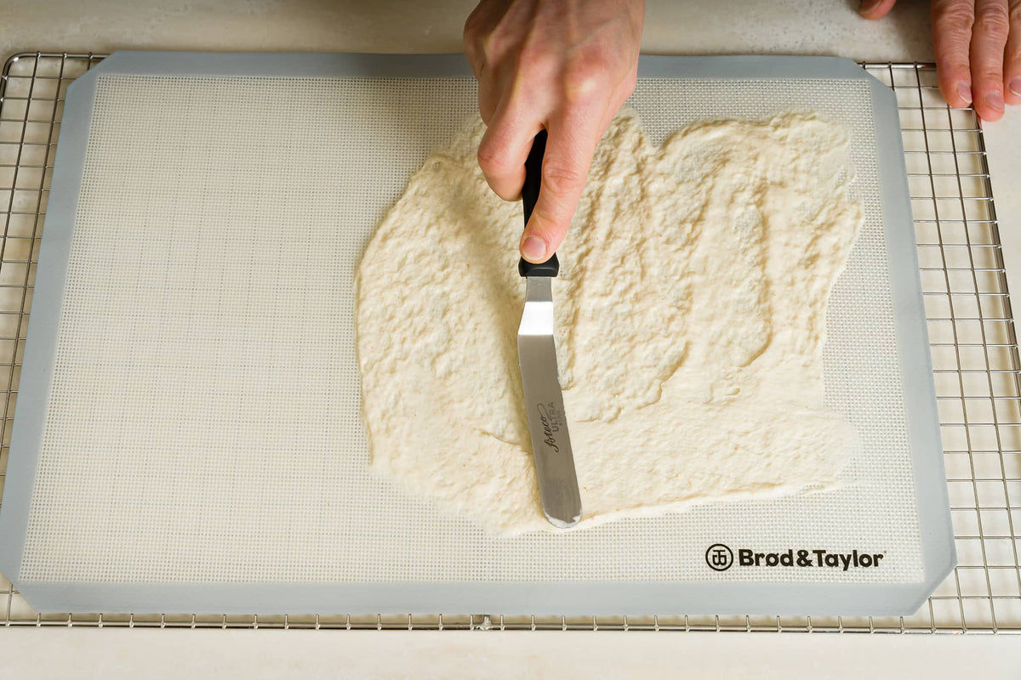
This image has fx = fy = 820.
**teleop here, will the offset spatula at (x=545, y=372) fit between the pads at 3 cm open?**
yes

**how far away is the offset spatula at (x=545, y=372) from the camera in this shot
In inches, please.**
15.7 in

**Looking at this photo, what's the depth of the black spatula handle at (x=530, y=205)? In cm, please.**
37.3 cm

